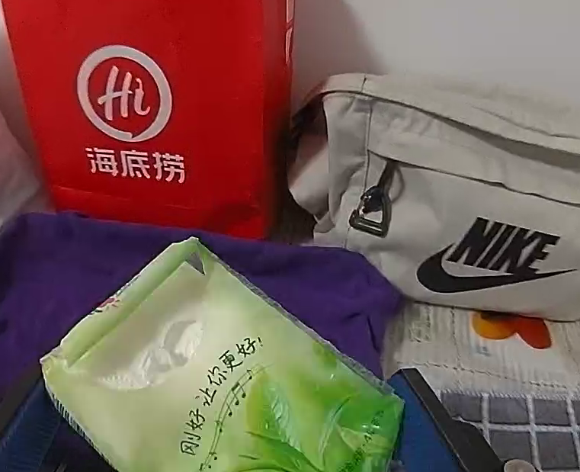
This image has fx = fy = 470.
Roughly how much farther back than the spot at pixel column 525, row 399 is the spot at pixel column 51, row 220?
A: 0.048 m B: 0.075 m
B: 0.075 m
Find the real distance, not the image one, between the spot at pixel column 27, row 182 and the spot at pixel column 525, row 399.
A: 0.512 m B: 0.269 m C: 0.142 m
A: 0.512 m
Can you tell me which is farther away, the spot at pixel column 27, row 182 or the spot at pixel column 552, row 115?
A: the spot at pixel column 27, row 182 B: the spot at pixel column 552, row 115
A: the spot at pixel column 27, row 182
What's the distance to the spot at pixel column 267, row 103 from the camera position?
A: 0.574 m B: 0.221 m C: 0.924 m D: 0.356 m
D: 0.356 m
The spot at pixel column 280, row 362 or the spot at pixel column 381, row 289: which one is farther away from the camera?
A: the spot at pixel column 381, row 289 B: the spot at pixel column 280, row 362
A: the spot at pixel column 381, row 289
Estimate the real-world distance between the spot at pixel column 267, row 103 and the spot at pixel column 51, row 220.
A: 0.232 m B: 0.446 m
A: 0.232 m
